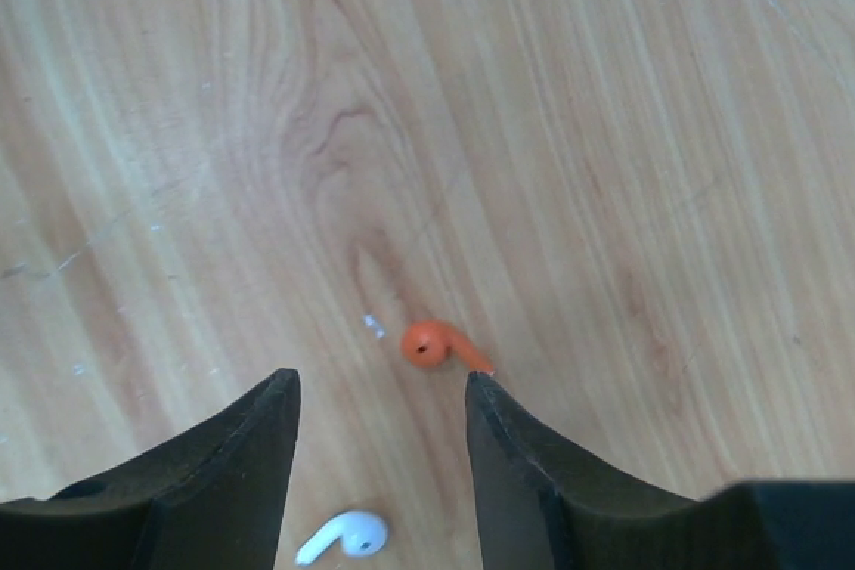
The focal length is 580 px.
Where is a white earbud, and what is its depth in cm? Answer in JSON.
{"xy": [344, 538], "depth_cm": 20.0}
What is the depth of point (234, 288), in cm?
19.5
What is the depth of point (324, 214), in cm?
19.3
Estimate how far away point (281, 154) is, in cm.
19.1
